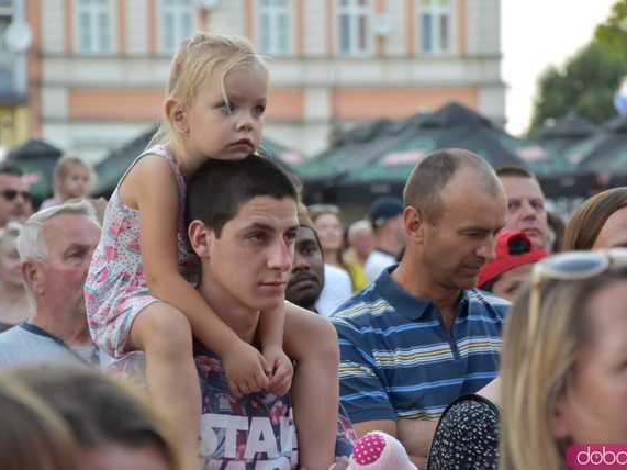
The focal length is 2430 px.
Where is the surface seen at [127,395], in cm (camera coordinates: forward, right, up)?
(294, -22, -19)

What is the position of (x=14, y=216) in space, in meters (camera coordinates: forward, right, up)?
(16.87, -2.07, 0.13)

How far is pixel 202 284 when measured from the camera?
6.21m

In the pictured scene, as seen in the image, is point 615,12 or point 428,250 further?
point 615,12

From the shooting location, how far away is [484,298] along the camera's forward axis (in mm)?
8229

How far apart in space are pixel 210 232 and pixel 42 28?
67.0 meters

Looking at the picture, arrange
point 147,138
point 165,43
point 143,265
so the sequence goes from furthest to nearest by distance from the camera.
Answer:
point 165,43 → point 147,138 → point 143,265

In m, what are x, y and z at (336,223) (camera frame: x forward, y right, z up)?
(20.64, 0.20, 0.10)

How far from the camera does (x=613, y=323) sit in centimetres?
392

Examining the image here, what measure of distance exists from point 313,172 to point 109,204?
26.9 m

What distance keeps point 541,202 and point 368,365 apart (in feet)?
16.2

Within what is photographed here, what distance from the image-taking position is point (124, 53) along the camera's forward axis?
237 feet

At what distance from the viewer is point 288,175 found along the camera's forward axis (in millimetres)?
6360

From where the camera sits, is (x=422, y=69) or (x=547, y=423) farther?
(x=422, y=69)

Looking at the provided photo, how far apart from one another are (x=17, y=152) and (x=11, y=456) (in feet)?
86.1

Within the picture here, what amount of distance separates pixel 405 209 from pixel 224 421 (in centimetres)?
255

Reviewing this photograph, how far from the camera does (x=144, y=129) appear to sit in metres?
72.5

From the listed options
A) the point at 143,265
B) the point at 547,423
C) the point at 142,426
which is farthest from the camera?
the point at 143,265

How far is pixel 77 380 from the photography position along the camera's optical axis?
2934 millimetres

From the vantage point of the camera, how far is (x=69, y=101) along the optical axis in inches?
2839

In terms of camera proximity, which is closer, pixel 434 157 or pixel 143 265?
pixel 143 265

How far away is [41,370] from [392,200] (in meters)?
18.1

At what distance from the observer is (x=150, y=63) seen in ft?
237
